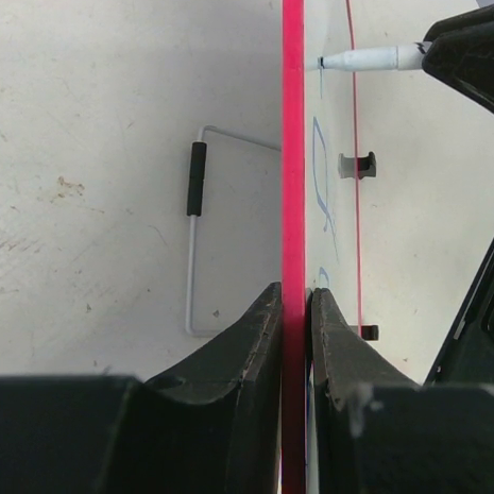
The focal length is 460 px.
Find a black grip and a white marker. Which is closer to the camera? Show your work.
Black grip: pixel (197, 154), depth ≈ 33.3 cm
White marker: pixel (397, 57), depth ≈ 17.6 cm
Comparison: 17.6 < 33.3
Closer to the camera: white marker
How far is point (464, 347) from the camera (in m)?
0.514
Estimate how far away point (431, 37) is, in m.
0.177
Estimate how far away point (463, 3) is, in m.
0.608
